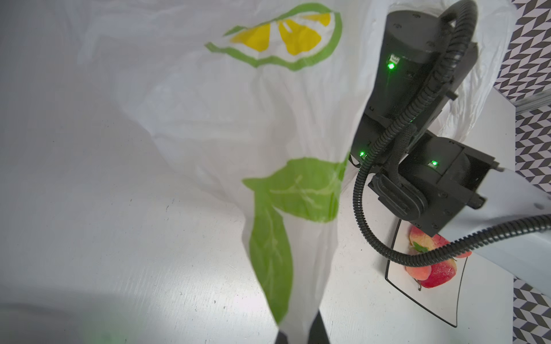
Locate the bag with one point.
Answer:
(209, 119)

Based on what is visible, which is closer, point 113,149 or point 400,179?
point 400,179

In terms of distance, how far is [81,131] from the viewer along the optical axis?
0.712ft

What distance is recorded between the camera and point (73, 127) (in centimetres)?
21.5

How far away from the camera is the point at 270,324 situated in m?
0.274

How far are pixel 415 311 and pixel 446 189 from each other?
355 millimetres

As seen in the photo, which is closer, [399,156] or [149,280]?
[399,156]

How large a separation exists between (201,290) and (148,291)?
5.9 centimetres

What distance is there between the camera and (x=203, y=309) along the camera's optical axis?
24.4 cm

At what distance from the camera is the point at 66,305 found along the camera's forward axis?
0.647 ft

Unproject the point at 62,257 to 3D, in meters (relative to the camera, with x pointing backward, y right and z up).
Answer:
(-0.200, -0.236, -0.073)

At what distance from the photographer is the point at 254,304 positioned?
0.881ft

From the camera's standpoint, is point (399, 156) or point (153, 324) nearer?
point (399, 156)

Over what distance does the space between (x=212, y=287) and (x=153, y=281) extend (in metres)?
0.067

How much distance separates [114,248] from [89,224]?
0.116 feet

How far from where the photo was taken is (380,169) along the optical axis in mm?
167

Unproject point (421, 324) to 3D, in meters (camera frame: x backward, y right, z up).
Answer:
(-0.381, 0.265, -0.263)

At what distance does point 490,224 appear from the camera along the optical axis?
139mm
